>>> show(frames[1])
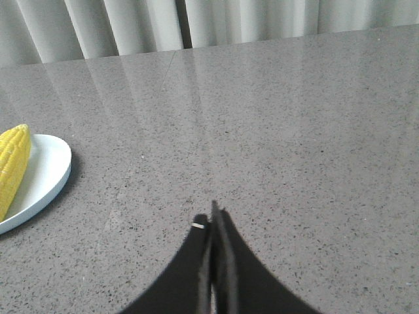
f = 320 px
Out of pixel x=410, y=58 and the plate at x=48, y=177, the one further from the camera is pixel x=410, y=58.
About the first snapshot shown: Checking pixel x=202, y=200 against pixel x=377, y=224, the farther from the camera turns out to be pixel x=202, y=200.
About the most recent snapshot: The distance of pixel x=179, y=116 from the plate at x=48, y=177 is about 197 mm.
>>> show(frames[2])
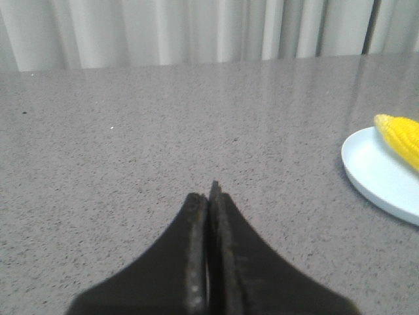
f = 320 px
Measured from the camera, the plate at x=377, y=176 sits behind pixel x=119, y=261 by 93 mm.
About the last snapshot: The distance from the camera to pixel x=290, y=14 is 729 mm.
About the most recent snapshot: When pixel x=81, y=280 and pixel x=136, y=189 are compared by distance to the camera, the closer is pixel x=81, y=280.
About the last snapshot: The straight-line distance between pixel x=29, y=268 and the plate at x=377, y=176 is 370 mm.
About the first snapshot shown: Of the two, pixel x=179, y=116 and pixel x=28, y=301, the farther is pixel x=179, y=116.
